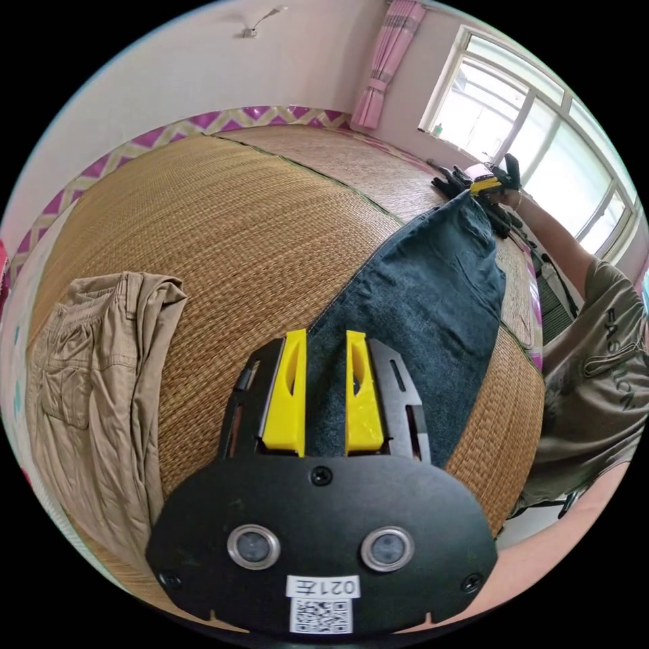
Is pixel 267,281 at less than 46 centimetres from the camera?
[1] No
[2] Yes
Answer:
[2]
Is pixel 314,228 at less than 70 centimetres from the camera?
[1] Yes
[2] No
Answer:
[1]
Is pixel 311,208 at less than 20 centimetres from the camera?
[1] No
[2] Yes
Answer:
[1]
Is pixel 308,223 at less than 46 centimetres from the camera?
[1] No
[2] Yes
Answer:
[2]
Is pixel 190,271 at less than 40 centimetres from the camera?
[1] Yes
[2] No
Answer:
[1]
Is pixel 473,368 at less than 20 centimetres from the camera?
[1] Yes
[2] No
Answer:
[2]
